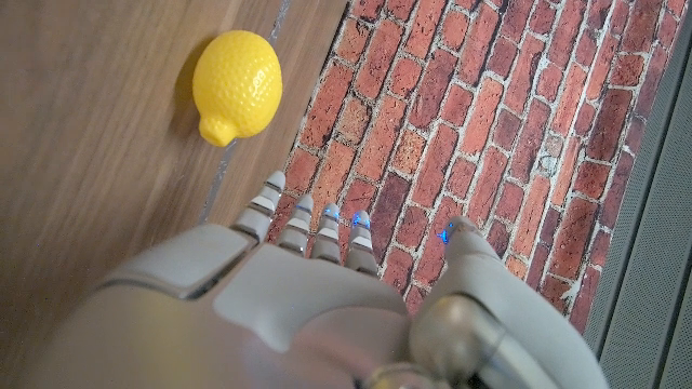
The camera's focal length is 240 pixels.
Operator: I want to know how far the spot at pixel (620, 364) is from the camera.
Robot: 105.1 cm
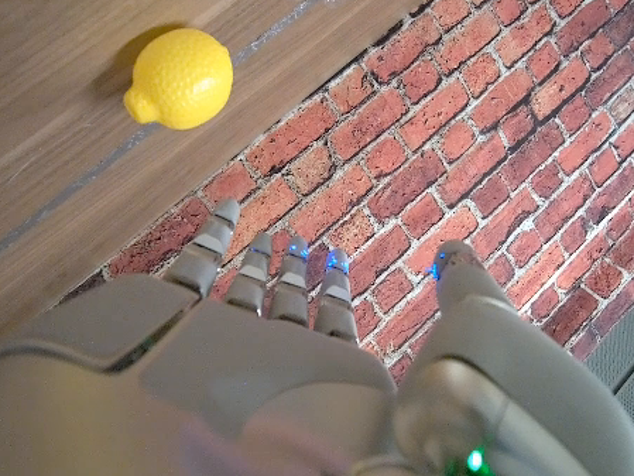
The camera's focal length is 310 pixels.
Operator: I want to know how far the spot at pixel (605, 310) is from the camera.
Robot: 72.5 cm
